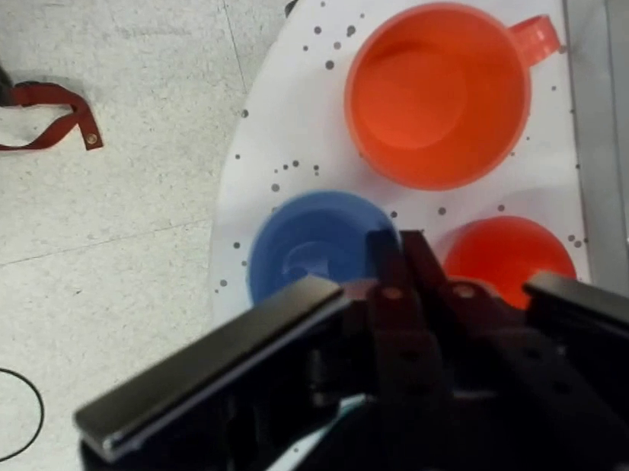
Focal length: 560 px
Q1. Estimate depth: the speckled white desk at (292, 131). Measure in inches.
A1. 8.5

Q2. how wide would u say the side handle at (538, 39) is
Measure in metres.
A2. 0.014

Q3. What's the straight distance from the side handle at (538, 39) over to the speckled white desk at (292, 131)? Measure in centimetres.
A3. 9.0

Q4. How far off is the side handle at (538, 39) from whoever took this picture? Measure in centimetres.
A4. 17.3

